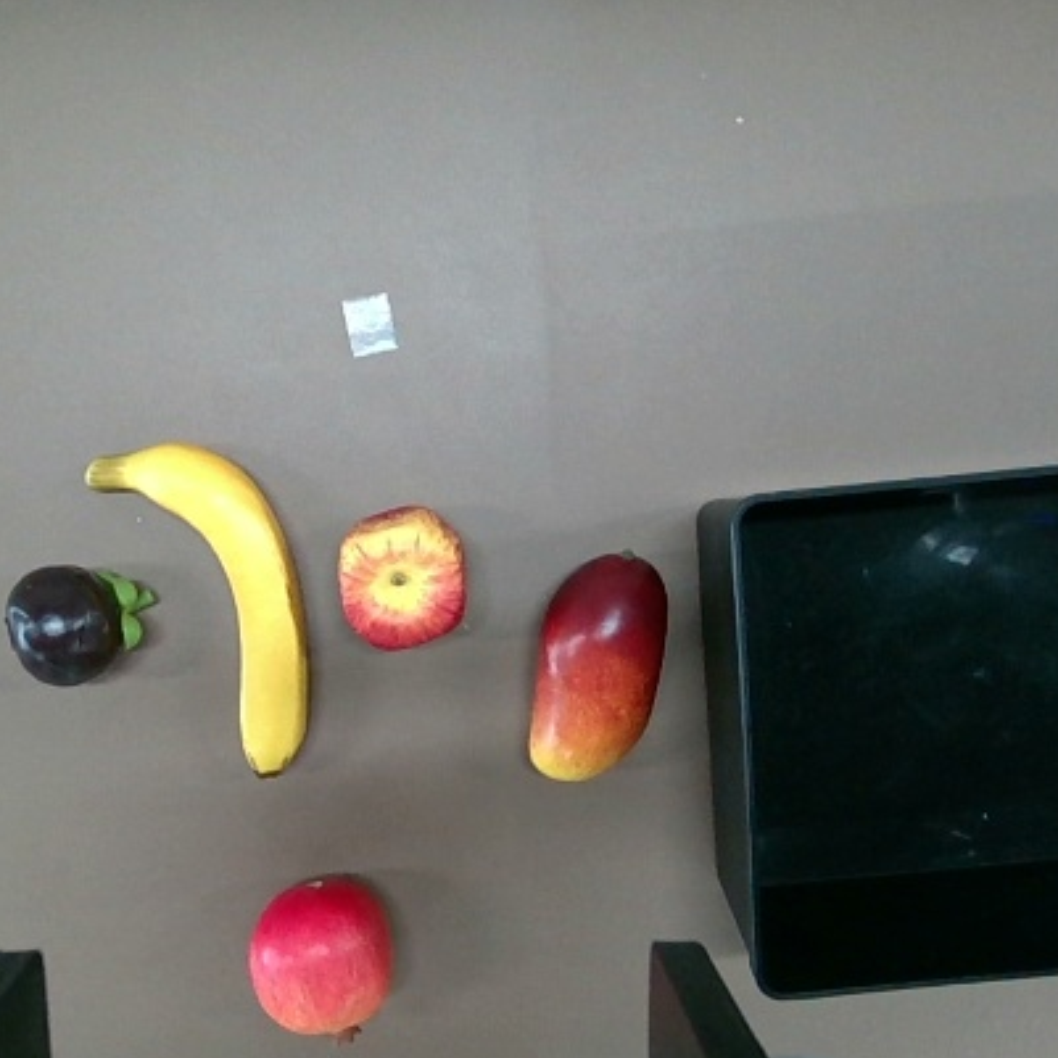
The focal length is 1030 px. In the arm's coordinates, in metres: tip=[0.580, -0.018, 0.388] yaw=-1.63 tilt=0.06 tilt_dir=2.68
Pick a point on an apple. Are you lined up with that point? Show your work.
Apple: at (402, 558)
Spot straight below the gripper: (416, 611)
Gap right in the picture ≈ -0.006 m
Gap up in the picture ≈ 0.026 m
Picture right, in the arm's axes = (cos(yaw), sin(yaw)) = (cos(-1.63), sin(-1.63)) = (-0.059, -0.998)
Picture up, in the arm's axes = (-sin(yaw), cos(yaw)) = (0.998, -0.059)
Move = gap right × picture right + gap up × picture up = -0.006 × (-0.059, -0.998) + 0.026 × (0.998, -0.059) = (0.026, 0.004) m
Goal = tip + move = (0.580, -0.018) + (0.026, 0.004) = (0.606, -0.014) m
Distance to move = √(0.026² + 0.004²) = 0.026 m
Lined up (within 0.02 m)? 0.026 ≥ 0.02, so no
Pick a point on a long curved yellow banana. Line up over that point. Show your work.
Long curved yellow banana: at (191, 481)
Spot straight below the gripper: (416, 611)
Gap right in the picture ≈ -0.114 m
Gap up in the picture ≈ 0.063 m
Picture right, in the arm's axes = (cos(yaw), sin(yaw)) = (cos(-1.63), sin(-1.63)) = (-0.059, -0.998)
Picture up, in the arm's axes = (-sin(yaw), cos(yaw)) = (0.998, -0.059)
Move = gap right × picture right + gap up × picture up = -0.114 × (-0.059, -0.998) + 0.063 × (0.998, -0.059) = (0.070, 0.110) m
Goal = tip + move = (0.580, -0.018) + (0.070, 0.110) = (0.650, 0.092) m
Distance to move = √(0.070² + 0.110²) = 0.130 m
Lined up before the move (within 0.02 m)? 0.130 ≥ 0.02, so no
